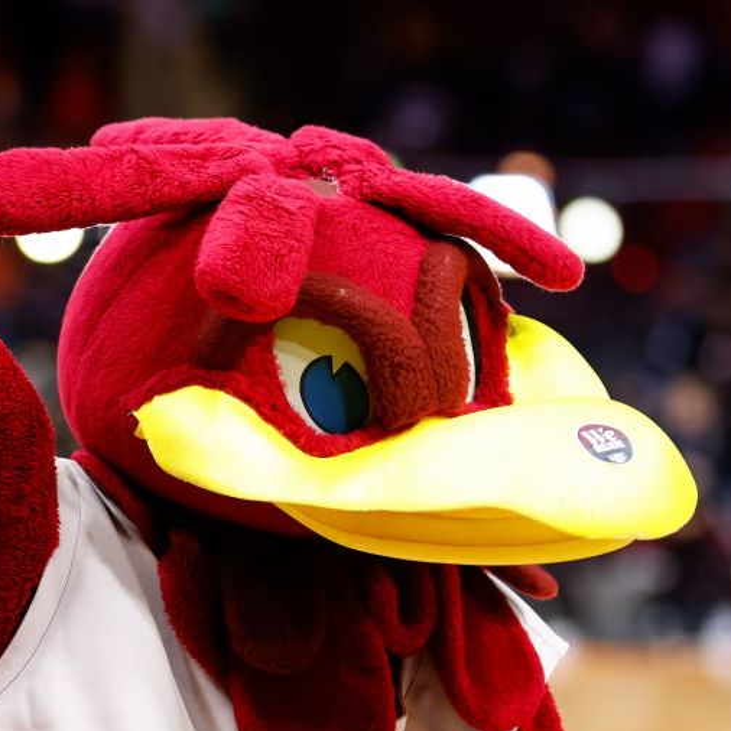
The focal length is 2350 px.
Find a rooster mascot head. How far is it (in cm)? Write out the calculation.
Position in the image: (331, 419)
Endpoints: (117, 124), (533, 702)
Size in pixels = sqrt((533 - 117)^2 + (702 - 124)^2) = 712 px
Physical size ≈ 62.3 cm
Depth = focal length * physical size / size in pixels = 2350 * 62.3 / 712 = 205.6 cm
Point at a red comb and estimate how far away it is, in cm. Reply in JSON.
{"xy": [211, 175], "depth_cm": 206.0}
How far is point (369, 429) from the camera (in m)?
2.028
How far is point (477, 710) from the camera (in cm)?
215.9
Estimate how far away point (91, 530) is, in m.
2.097
